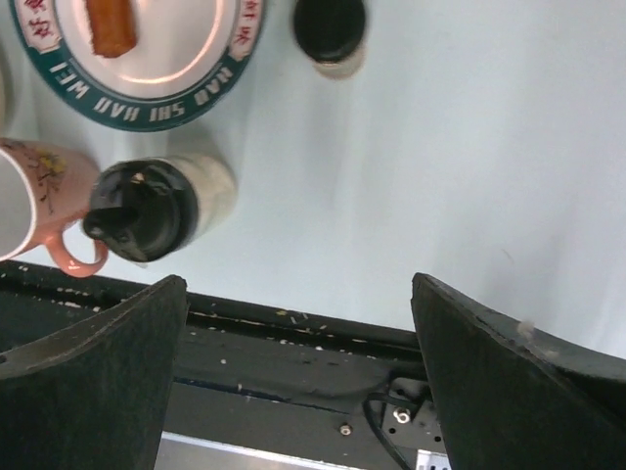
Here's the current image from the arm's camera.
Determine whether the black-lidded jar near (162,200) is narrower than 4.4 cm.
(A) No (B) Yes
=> A
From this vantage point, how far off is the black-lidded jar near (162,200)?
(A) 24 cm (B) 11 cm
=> A
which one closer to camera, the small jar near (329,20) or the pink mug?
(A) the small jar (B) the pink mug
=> A
